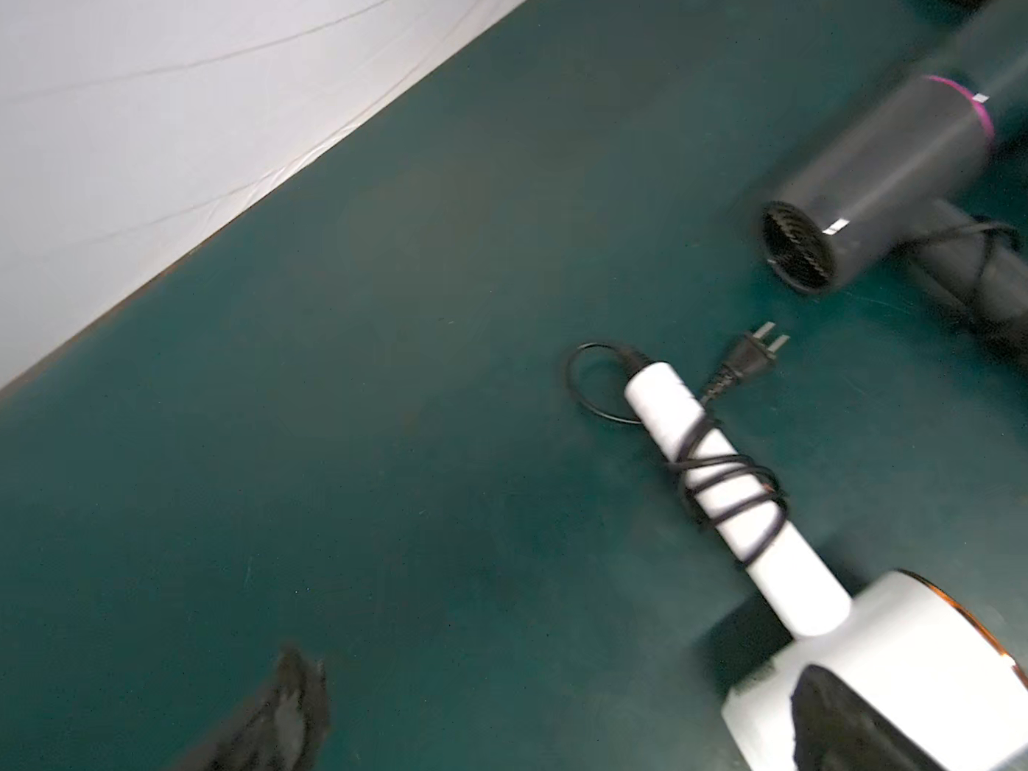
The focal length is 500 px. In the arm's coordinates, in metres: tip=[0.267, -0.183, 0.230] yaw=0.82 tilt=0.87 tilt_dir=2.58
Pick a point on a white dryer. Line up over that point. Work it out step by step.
White dryer: at (886, 677)
Where the gripper would land: (636, 646)
Gap right in the image ≈ 0.115 m
Gap up in the image ≈ -0.010 m
Image right, in the arm's axes = (cos(yaw), sin(yaw)) = (cos(0.82), sin(0.82)) = (0.682, 0.731)
Image up, in the arm's axes = (-sin(yaw), cos(yaw)) = (-0.731, 0.682)
Move = gap right * image right + gap up * image up = 0.115 * (0.682, 0.731) + (-0.010) * (-0.731, 0.682) = (0.086, 0.077) m
New position = tip + move = (0.267, -0.183) + (0.086, 0.077) = (0.353, -0.106) m
Distance to move = sqrt(0.086^2 + 0.077^2) = 0.115 m
Lined up already (within 0.02 m)? 0.115 >= 0.02, so no
